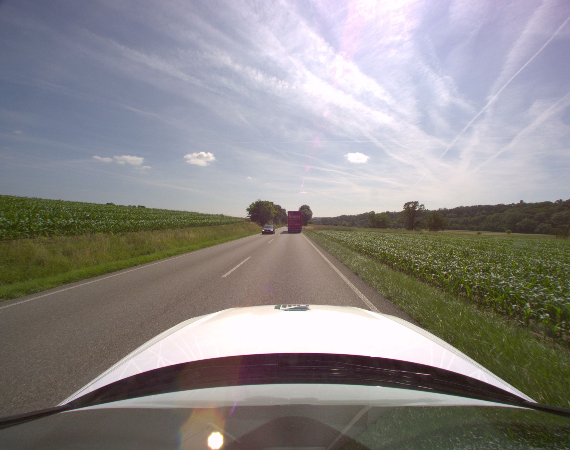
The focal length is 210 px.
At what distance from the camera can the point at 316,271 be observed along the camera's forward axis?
6.83 metres

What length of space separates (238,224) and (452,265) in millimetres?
38015

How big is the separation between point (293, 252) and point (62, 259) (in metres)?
9.57

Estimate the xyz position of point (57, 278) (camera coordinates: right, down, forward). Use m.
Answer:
(-6.27, 1.47, 5.79)

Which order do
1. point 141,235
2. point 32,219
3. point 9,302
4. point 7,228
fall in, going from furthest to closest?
point 141,235 → point 32,219 → point 7,228 → point 9,302

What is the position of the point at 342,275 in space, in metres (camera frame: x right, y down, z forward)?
(1.59, 1.52, 6.30)

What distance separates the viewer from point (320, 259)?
9315mm

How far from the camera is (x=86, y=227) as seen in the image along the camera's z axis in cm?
1256

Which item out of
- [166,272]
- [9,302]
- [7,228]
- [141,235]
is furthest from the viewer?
[141,235]

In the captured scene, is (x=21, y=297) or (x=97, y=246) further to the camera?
(x=97, y=246)

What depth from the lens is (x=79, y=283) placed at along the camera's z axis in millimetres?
5817

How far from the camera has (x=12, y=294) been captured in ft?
15.5

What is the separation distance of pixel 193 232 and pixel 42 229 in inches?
426

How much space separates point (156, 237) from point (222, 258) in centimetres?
686

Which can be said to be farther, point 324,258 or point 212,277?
point 324,258

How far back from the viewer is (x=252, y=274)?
643 cm

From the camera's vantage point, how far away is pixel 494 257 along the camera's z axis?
1381 centimetres

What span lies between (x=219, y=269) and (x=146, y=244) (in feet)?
26.3

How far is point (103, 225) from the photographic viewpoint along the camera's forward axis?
44.8 ft

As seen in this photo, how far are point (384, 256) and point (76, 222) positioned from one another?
16.8m

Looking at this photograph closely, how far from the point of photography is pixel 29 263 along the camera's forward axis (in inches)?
289

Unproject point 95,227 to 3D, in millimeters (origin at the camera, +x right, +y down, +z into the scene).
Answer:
(-11938, 217, 13140)

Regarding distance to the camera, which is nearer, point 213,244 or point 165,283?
point 165,283
